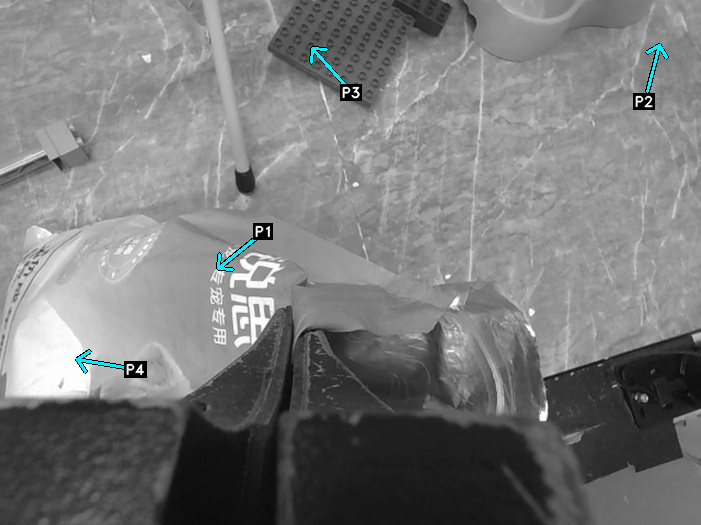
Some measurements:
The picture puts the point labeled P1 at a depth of 7 inches.
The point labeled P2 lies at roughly 26 inches from the camera.
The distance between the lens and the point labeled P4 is 7 inches.
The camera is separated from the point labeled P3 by 20 inches.
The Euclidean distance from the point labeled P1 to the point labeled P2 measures 30 inches.
